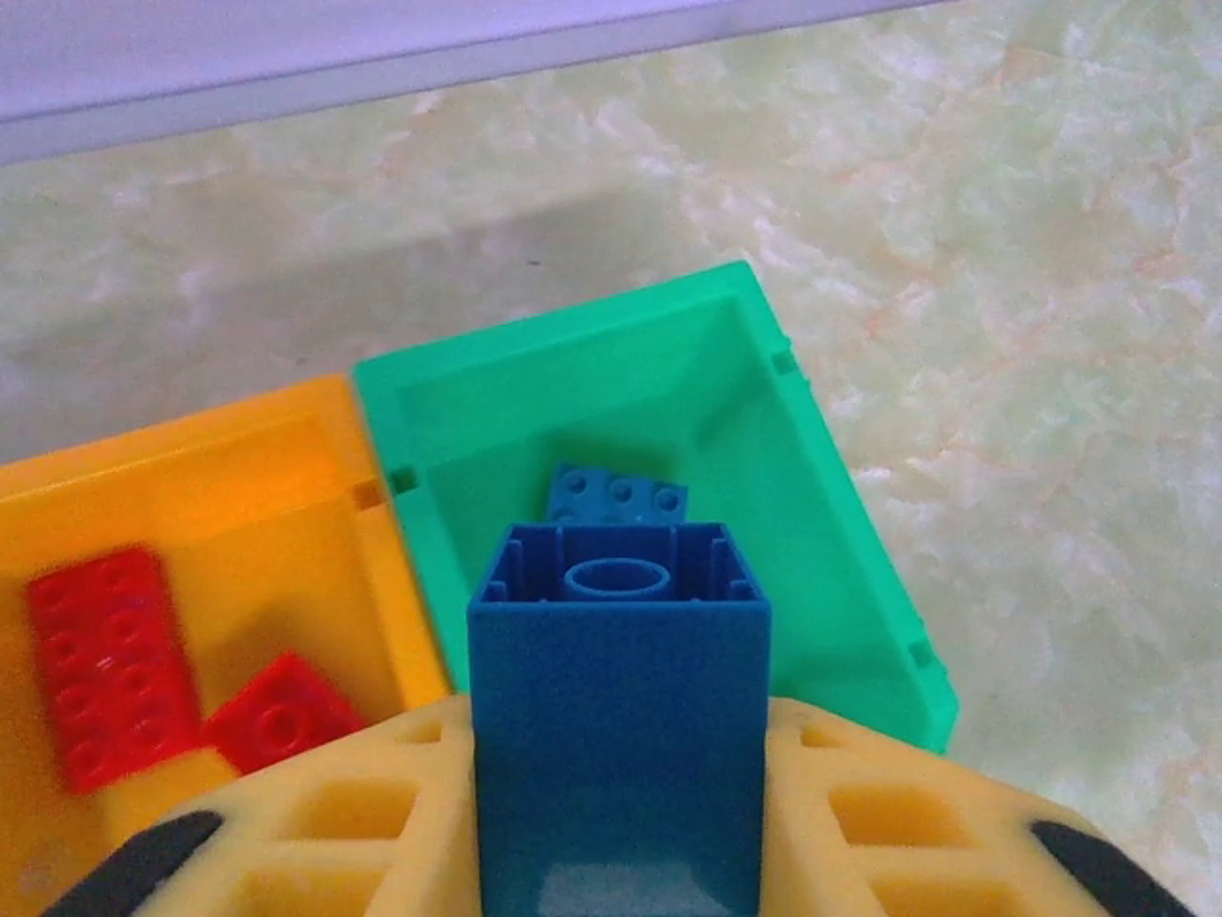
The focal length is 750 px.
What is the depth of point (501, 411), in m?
0.242
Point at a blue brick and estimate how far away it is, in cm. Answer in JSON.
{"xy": [621, 635], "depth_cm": 7.4}
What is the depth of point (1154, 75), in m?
0.393
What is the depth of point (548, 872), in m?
0.077
